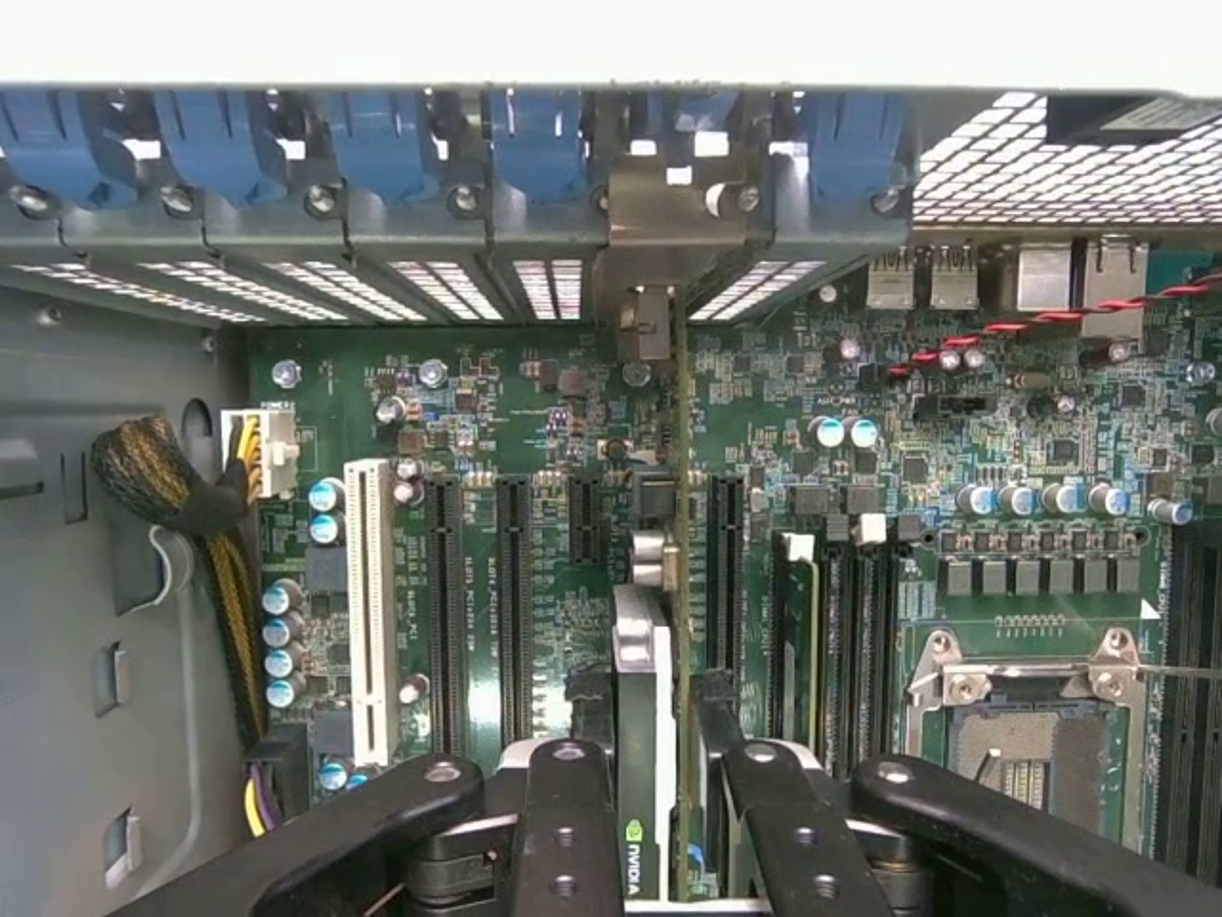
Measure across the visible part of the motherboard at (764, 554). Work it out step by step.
Physical size ≈ 27.6 cm
Edges: (259, 527), (1173, 576)
Size in the image = sqrt((1173 - 259)^2 + (576 - 527)^2) = 915 px
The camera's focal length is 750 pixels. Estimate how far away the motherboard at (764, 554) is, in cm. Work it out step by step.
Distance = focal length * physical size / size in the image = 750 * 27.6 / 915 = 22.6 cm
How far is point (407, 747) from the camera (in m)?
0.223
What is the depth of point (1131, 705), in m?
0.230
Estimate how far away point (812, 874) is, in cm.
7.3
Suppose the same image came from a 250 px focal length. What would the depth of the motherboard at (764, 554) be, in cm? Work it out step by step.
Distance = focal length * physical size / size in the image = 250 * 27.6 / 915 = 7.5 cm
